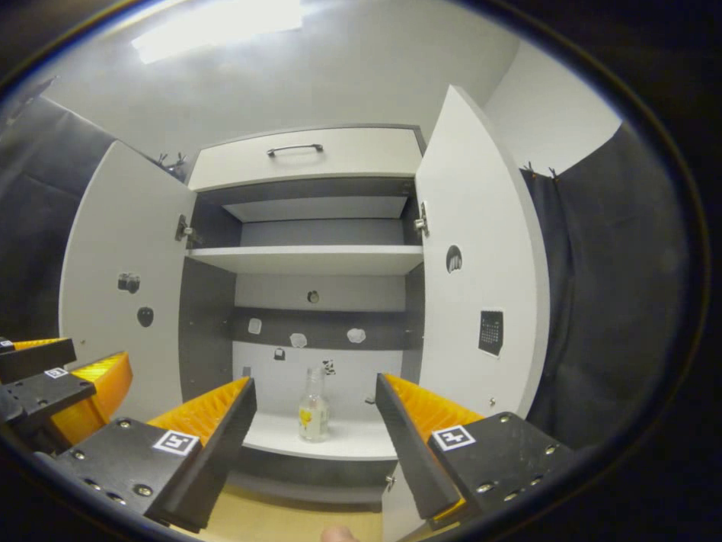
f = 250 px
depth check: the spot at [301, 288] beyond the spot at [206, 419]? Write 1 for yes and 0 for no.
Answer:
1
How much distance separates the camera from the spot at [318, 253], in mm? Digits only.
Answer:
423
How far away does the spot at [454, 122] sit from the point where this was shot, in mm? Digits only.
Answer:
222
